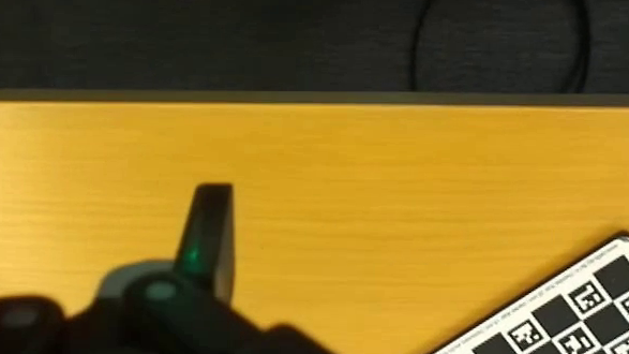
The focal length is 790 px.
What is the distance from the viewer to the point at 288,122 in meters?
0.42

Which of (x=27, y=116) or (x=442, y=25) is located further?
(x=442, y=25)

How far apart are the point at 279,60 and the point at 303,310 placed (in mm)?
811

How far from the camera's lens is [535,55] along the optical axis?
1204mm

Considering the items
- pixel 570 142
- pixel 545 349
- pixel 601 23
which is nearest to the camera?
pixel 570 142

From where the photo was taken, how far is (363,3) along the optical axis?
1192 millimetres

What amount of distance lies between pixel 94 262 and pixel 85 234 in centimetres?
1.8

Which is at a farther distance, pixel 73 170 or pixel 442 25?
pixel 442 25

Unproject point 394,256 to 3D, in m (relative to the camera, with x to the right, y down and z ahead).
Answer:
(0.045, 0.044, 0.449)

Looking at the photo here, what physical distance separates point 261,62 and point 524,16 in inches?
16.16

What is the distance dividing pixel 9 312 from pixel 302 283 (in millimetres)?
356

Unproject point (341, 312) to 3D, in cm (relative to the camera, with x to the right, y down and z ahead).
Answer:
(1.5, 7.8, 46.4)

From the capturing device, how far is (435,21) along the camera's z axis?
1.20 m

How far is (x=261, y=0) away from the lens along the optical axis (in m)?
1.20

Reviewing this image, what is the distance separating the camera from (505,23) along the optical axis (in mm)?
1190

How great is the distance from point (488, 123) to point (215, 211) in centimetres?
30.0

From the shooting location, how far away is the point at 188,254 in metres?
0.13

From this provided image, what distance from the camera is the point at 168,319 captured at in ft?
0.36

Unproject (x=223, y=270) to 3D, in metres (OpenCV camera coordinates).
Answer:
(-0.016, 0.016, 0.136)

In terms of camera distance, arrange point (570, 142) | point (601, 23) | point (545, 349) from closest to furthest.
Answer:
point (570, 142) < point (545, 349) < point (601, 23)

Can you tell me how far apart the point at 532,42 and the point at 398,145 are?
33.30 inches

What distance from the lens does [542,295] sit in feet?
1.46

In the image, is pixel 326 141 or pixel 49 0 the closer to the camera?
pixel 326 141
